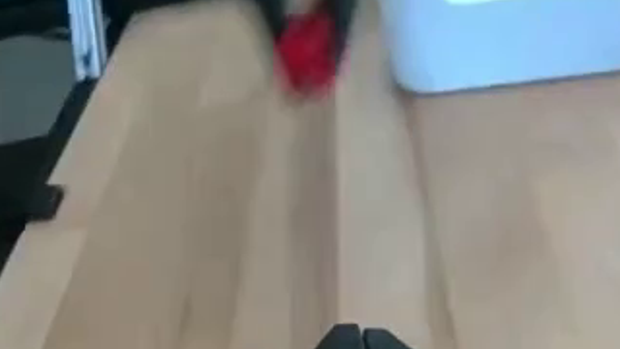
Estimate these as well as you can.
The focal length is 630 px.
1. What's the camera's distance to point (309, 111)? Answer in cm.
It's 39.4 centimeters away.
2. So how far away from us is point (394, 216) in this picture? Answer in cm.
It's about 30.8 centimeters away.
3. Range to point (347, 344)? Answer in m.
0.094 meters or so.
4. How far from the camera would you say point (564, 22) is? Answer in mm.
344 millimeters from the camera.
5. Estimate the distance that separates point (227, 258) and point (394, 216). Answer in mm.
Around 84 millimeters, point to point.
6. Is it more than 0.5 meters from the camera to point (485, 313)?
no
